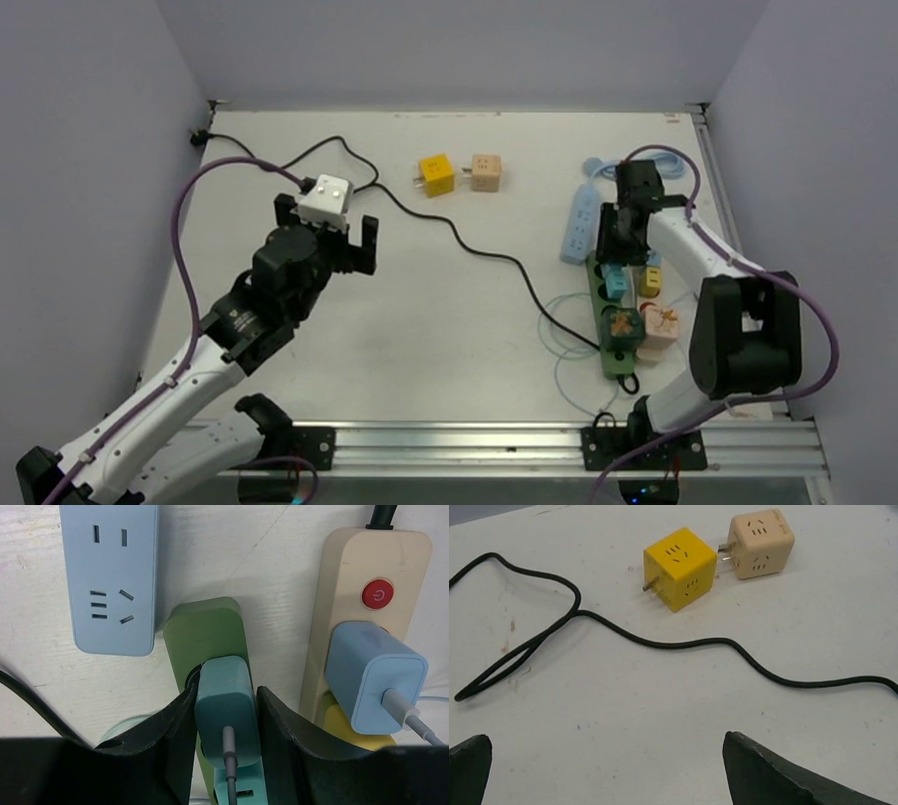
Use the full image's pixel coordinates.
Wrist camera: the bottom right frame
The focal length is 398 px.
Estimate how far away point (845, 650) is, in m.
0.431
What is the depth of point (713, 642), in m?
0.442
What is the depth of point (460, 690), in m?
0.418
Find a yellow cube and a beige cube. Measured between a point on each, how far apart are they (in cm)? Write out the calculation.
Yellow cube: at (680, 567), depth ≈ 42.3 cm
Beige cube: at (761, 543), depth ≈ 43.6 cm
Gap in the image plane ≈ 9.7 cm
Depth gap = 43.6 - 42.3 = 1.3 cm
Total distance = sqrt(gap in the image plane^2 + depth gap^2) = sqrt(9.7^2 + 1.3^2) = 9.8 cm
